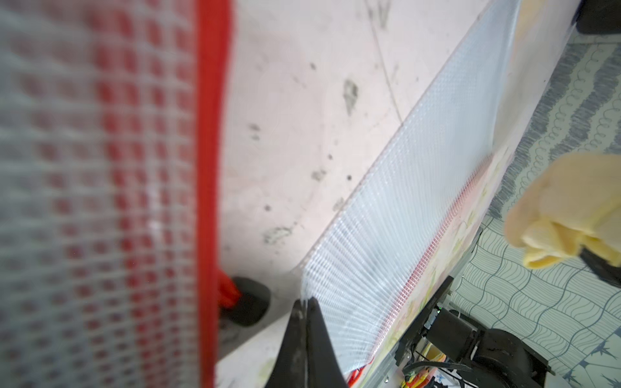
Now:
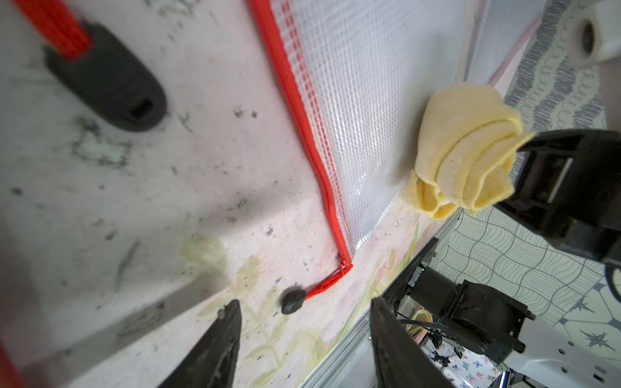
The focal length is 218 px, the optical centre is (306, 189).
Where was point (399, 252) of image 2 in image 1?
[417, 300]
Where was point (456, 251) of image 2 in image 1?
[471, 283]
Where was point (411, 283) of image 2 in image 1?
[427, 326]
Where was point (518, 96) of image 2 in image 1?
[532, 138]
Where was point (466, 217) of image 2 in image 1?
[480, 250]
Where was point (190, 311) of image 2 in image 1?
out of view
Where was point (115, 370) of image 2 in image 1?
out of view
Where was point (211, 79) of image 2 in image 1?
[297, 264]
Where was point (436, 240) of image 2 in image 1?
[451, 278]
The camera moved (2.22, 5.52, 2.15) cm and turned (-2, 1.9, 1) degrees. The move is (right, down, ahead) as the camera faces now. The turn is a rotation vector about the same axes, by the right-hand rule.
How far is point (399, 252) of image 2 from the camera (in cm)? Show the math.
In image 1: (417, 300)
Lens distortion: small, but non-square pixels can throw off triangulation
Depth by eye ≈ 30.4 cm
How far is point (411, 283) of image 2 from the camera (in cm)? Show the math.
In image 1: (427, 326)
Lens distortion: small, but non-square pixels can throw off triangulation
Depth by eye ≈ 37.0 cm
